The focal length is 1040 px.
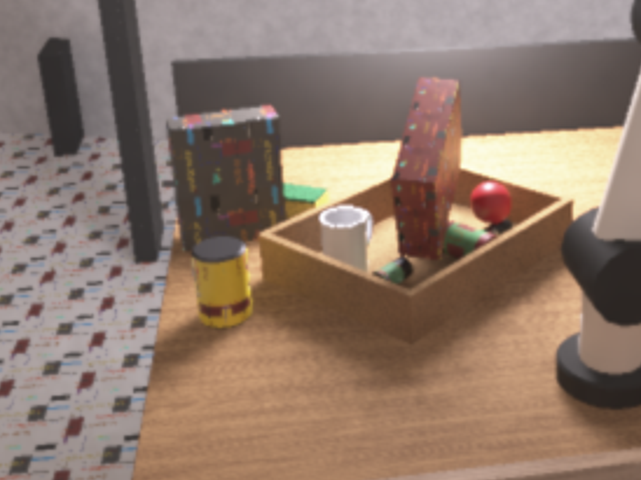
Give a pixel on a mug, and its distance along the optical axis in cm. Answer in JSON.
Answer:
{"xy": [347, 235], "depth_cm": 154.0}

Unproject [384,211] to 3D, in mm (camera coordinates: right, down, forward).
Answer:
(108, -47, 1757)

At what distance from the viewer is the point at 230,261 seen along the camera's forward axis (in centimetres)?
144.2

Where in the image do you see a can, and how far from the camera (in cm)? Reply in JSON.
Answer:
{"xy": [221, 282], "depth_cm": 145.1}

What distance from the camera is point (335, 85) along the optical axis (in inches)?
80.36

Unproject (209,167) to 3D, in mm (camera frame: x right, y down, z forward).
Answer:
(-171, -114, 1656)

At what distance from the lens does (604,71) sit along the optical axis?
2053mm

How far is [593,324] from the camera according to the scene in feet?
4.079

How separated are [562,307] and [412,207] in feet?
0.854

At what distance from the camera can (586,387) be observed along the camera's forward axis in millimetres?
1249

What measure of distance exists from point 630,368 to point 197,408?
535 millimetres

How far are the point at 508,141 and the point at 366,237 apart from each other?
61.5cm

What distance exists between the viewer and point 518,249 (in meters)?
1.546

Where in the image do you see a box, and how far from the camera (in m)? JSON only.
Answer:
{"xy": [228, 174], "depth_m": 1.669}

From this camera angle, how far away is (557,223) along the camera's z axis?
1611mm

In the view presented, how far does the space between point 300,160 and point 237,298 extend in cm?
61.2

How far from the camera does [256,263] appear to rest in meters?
1.657
